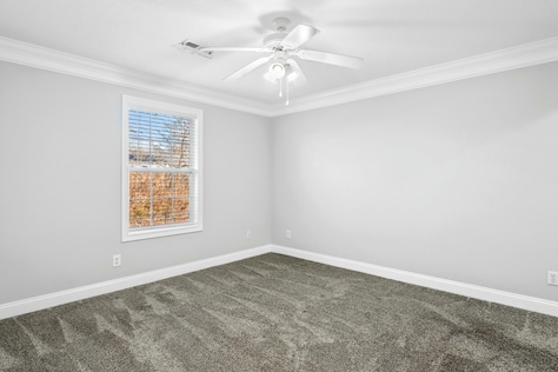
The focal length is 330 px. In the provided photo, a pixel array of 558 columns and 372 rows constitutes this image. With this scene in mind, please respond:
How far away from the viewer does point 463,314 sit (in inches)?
119

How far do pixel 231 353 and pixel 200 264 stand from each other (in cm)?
225

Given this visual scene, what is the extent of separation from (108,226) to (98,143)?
92 cm

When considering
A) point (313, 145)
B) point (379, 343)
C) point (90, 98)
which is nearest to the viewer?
point (379, 343)

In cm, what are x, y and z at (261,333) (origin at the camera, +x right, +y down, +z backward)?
(-14, 119, -270)

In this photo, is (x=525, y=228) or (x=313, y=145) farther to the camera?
(x=313, y=145)

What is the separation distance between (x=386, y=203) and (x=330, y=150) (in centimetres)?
113

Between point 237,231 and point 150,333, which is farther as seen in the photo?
point 237,231

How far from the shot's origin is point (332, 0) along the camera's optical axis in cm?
225

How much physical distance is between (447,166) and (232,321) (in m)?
2.78

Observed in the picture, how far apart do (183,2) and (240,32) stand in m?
0.57

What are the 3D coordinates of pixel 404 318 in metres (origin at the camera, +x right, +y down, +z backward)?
(1.13, 1.19, -2.97)

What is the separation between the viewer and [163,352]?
2.42m

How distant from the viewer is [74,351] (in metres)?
2.44

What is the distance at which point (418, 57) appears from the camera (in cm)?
332

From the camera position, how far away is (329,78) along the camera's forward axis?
401 cm

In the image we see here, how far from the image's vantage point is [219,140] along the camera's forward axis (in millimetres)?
4808

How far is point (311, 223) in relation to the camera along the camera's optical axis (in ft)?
16.4

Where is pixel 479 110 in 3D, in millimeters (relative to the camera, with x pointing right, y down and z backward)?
(2110, -799, -3402)

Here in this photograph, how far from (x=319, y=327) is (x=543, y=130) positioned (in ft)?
9.00

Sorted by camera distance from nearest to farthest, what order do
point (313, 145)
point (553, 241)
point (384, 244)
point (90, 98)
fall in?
point (553, 241) < point (90, 98) < point (384, 244) < point (313, 145)

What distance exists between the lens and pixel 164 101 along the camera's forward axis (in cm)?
419
